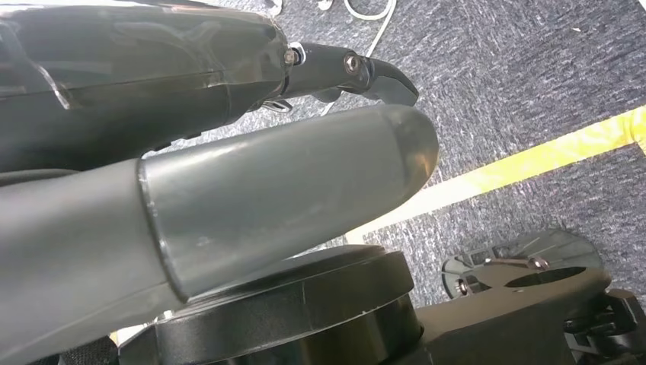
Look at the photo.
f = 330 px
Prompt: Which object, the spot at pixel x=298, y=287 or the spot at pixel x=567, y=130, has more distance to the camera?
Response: spot at pixel x=567, y=130

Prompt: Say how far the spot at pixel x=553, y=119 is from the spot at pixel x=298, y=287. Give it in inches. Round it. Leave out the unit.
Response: 22

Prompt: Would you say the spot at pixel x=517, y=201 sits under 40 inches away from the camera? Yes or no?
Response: Yes.

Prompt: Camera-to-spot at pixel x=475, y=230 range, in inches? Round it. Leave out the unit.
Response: 23

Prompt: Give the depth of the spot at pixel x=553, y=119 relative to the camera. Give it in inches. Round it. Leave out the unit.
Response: 20

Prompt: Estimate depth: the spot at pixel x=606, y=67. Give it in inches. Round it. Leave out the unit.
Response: 19

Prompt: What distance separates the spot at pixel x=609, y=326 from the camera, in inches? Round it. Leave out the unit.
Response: 7

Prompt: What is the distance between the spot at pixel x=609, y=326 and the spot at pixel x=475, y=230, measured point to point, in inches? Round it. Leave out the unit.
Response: 17

